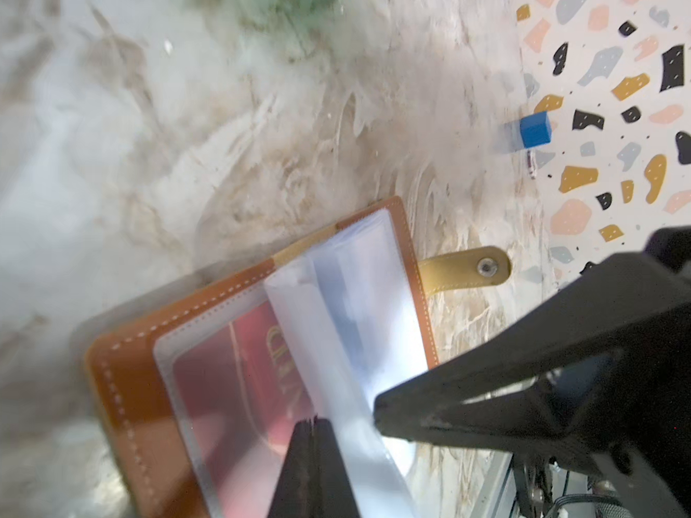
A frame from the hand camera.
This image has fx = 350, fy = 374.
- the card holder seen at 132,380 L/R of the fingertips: left
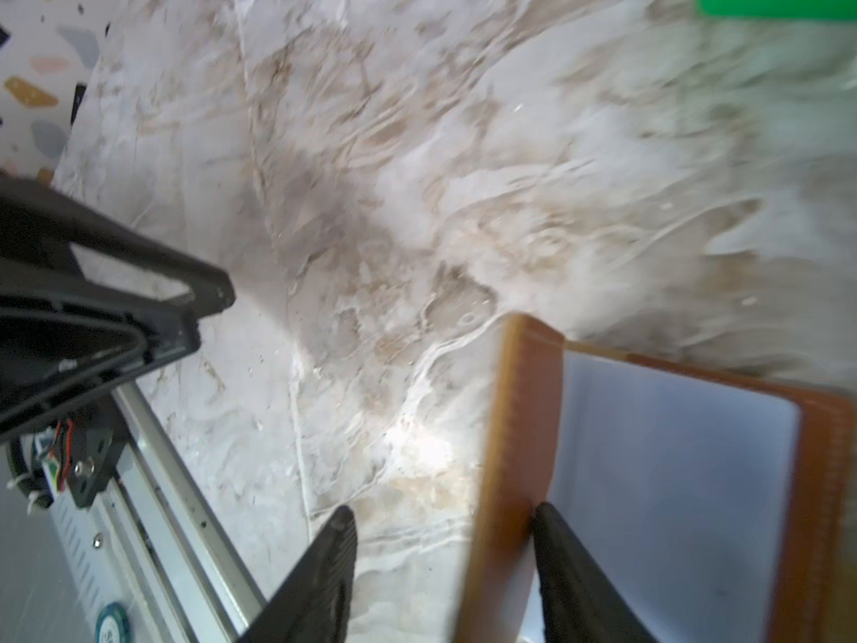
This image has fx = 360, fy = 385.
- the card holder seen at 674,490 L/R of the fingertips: right
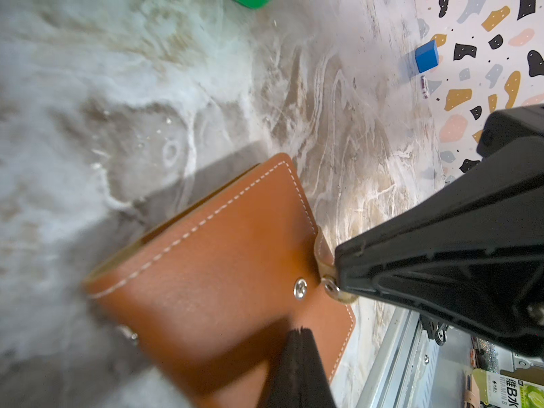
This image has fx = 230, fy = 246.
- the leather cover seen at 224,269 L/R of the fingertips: left
